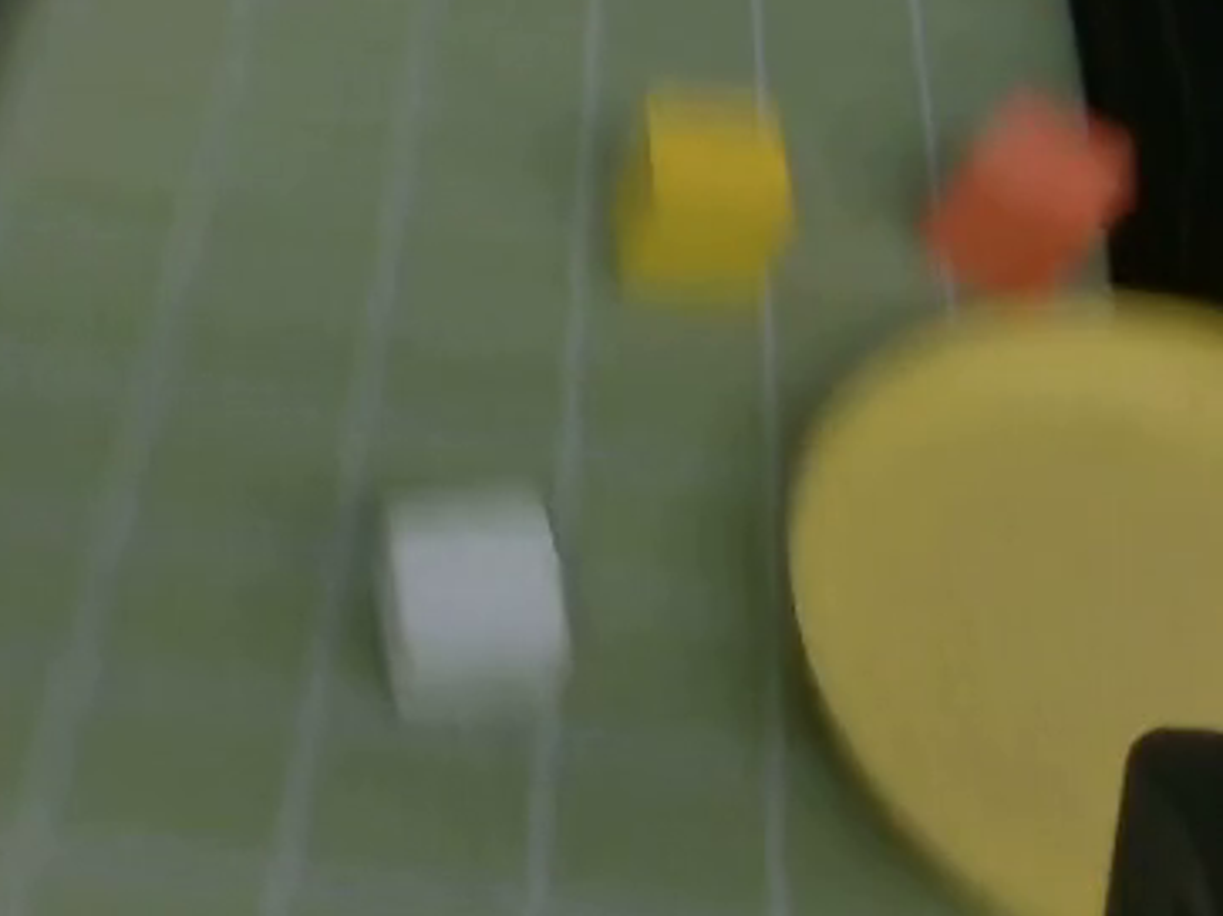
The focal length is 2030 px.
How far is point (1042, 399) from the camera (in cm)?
52.1
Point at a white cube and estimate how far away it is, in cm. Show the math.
Pixel: (476, 638)
Opposite edges: (380, 615), (561, 595)
Apparent size = sqrt((561 - 380)^2 + (615 - 595)^2) = 182 px
Real size: about 3.8 cm
Depth = focal length * real size / apparent size = 2030 * 3.8 / 182 = 42.4 cm
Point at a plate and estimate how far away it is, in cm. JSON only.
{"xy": [1083, 523], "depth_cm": 50.2}
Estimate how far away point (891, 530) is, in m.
0.49
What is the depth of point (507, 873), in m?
0.41
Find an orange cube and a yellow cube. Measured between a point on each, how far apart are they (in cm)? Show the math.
Orange cube: at (1039, 193), depth: about 54.1 cm
Yellow cube: at (702, 193), depth: about 52.0 cm
Offset across the image: about 9.2 cm
Depth offset = 54.1 - 52.0 = 2.1 cm
Total distance = sqrt(offset across the image^2 + depth offset^2) = sqrt(9.2^2 + 2.1^2) = 9.4 cm
